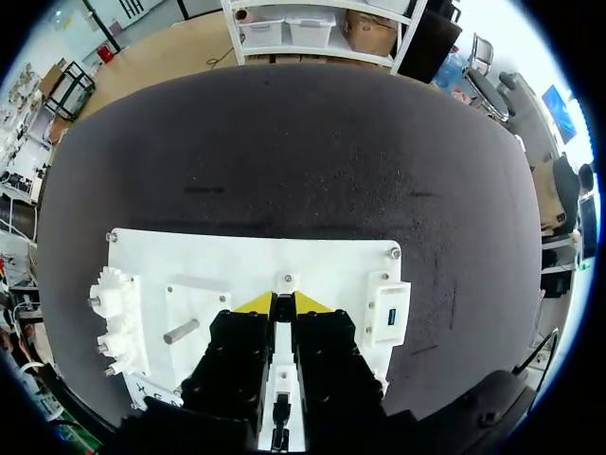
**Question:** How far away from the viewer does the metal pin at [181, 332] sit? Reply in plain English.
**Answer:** 110mm.

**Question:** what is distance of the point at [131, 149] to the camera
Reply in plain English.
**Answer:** About 182mm from the camera.

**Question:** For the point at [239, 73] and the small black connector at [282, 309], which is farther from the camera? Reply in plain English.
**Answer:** The point at [239, 73] is farther.

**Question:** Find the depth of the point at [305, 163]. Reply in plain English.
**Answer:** About 173mm.

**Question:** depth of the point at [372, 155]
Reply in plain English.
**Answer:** Roughly 174mm from the viewpoint.

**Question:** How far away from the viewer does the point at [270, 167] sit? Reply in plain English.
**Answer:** 173mm.

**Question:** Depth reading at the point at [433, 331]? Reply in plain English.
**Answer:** It's 143mm away.

